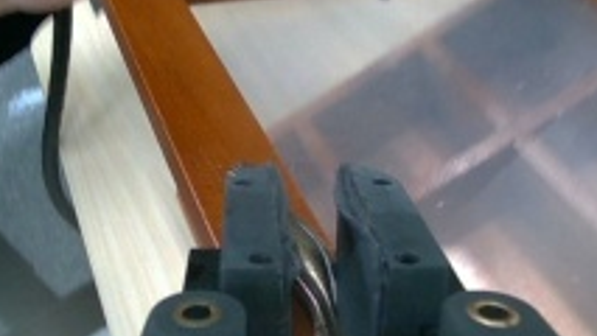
Estimate the distance from the camera to the point at <21, 138>.
[A] 66 inches [B] 118 inches
[A] 66 inches
Estimate the extra distance from the camera to the point at <60, 259> compared with the point at <65, 71>.
[A] 39 inches [B] 60 inches [C] 25 inches
[A] 39 inches
Next: the point at <416, 315> or the point at <147, 18>, which is closer to the camera?
[A] the point at <147, 18> [B] the point at <416, 315>
[B] the point at <416, 315>
